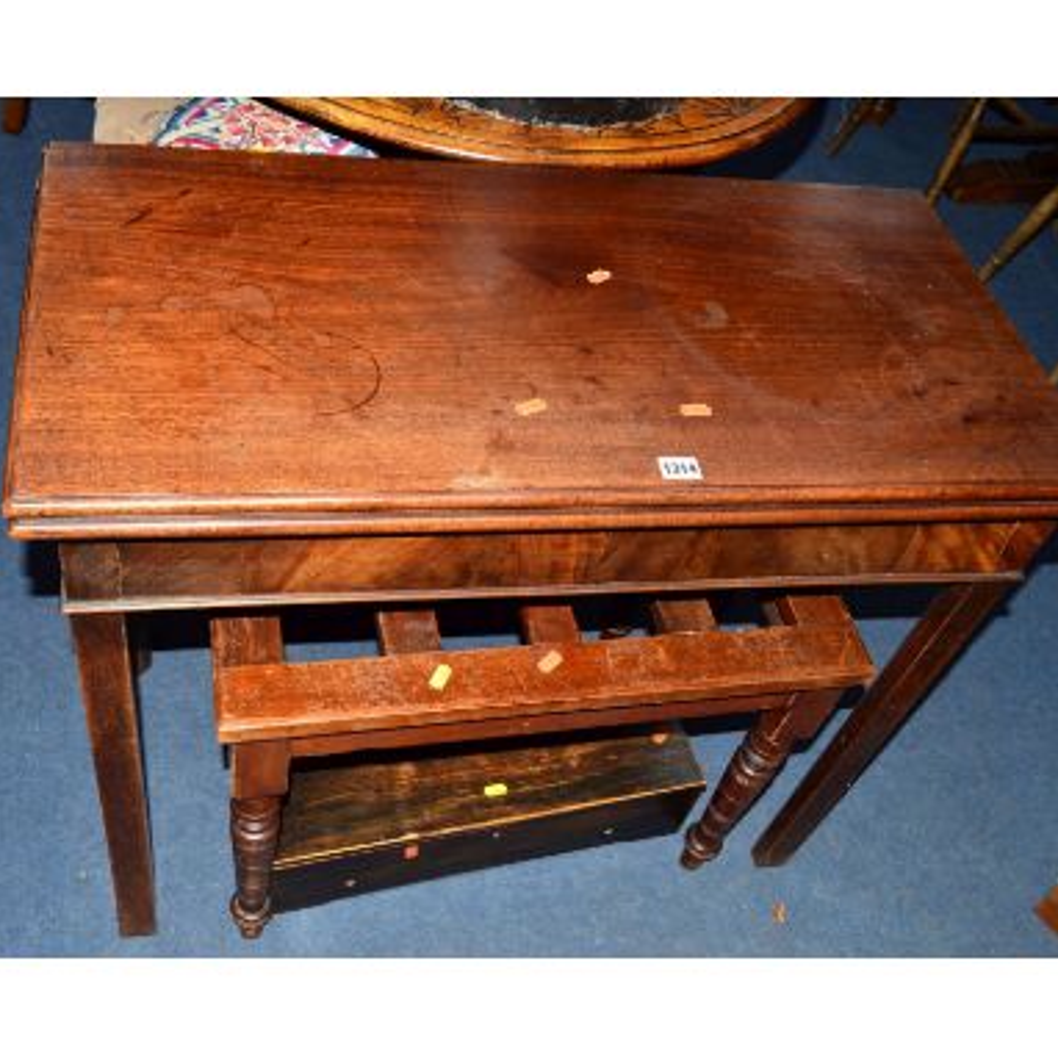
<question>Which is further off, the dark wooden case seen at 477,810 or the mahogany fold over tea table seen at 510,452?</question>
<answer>The dark wooden case</answer>
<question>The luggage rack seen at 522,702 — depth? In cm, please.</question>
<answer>162.9 cm</answer>
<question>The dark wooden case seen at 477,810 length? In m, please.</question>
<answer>0.433 m</answer>
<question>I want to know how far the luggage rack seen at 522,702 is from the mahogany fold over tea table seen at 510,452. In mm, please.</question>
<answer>235 mm</answer>
